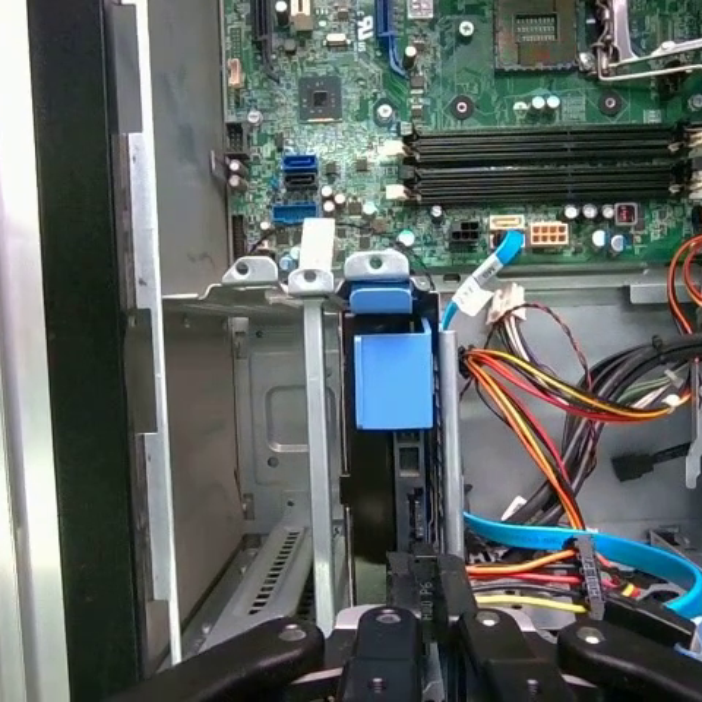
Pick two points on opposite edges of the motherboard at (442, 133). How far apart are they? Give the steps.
Physical size ≈ 23.1 cm
Endpoints: (228, 137), (694, 129)
Size in the image = sqrt((694 - 228)^2 + (137 - 129)^2) = 466 px
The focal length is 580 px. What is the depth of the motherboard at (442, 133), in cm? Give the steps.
Depth = focal length * physical size / size in the image = 580 * 23.1 / 466 = 28.8 cm
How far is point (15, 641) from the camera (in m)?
0.328
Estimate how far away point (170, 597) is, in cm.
15.3
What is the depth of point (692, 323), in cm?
29.6
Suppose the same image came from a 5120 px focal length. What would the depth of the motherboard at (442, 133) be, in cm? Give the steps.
Depth = focal length * physical size / size in the image = 5120 * 23.1 / 466 = 253.8 cm
